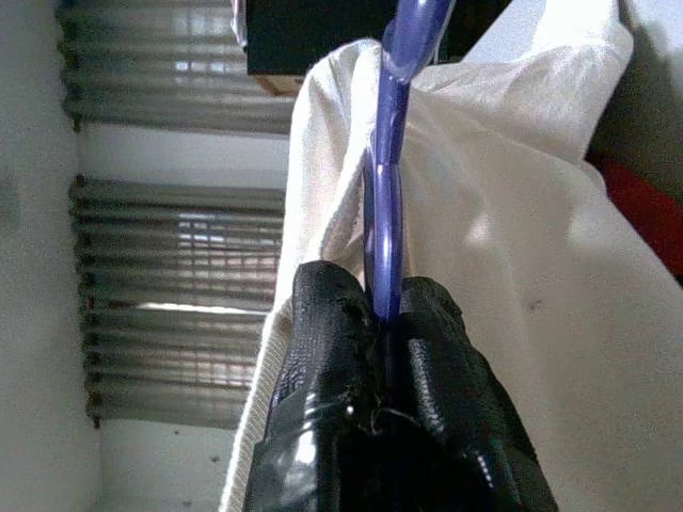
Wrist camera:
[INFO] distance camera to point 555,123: 22.4 cm
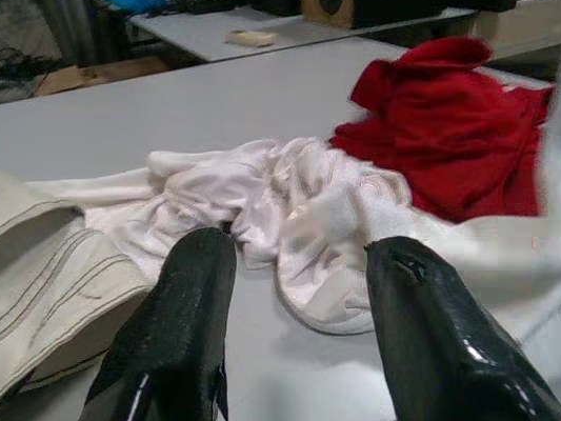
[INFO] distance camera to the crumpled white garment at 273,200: 31.9 cm
